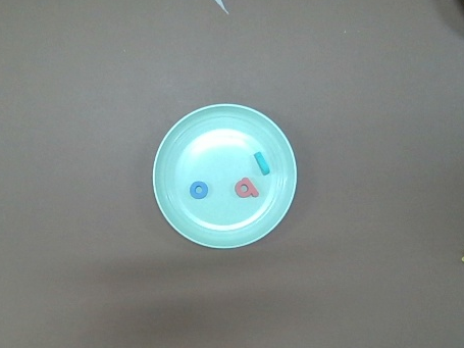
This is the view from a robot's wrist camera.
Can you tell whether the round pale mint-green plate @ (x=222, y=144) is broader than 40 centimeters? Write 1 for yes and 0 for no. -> 0
